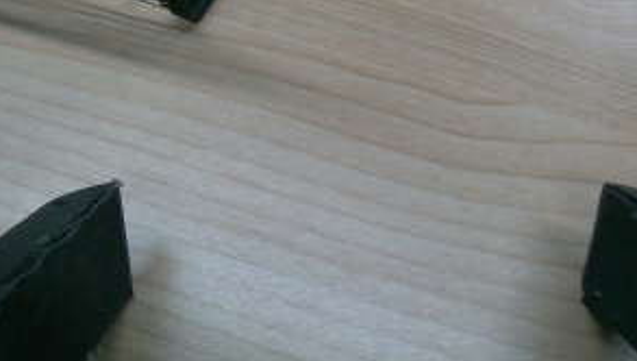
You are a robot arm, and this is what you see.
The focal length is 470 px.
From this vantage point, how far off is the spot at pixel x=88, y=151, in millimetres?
110 millimetres
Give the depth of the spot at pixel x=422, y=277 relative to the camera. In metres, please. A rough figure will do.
0.10 metres
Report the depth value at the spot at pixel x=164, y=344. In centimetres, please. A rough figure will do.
9 centimetres
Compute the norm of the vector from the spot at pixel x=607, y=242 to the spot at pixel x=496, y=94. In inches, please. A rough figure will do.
2 inches
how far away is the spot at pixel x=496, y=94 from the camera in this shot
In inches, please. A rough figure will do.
5 inches
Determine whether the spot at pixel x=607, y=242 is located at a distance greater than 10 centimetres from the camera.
no
